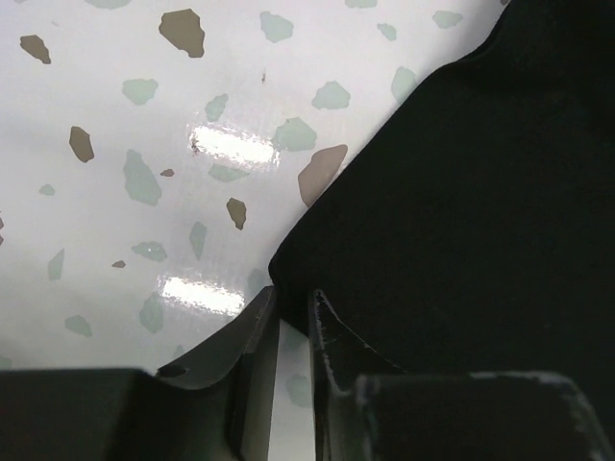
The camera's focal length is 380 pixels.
Which is nearest the camera out of pixel column 244, row 356 and pixel column 152, row 190?
a: pixel column 152, row 190
b: pixel column 244, row 356
b

Using depth, how far is pixel column 19, row 118 from pixel column 433, row 28?
a: 162 millimetres
b: 318 millimetres
c: 627 millimetres
a

In this picture, how far from the camera is pixel column 19, row 118?
a: 77 millimetres
b: 142 millimetres
c: 42 millimetres
d: 23 millimetres
b

How far is pixel column 563, row 202 from me, looking through this camera?
a: 75 millimetres
b: 292 millimetres
c: 577 millimetres
d: 147 millimetres
d

camera to pixel column 389, row 151 distance pls
a: 53 millimetres
b: 144 millimetres
c: 87 millimetres
b

Please compute the straight-line distance between pixel column 316, row 179 and pixel column 563, row 202.
a: 185 millimetres
b: 99 millimetres
b

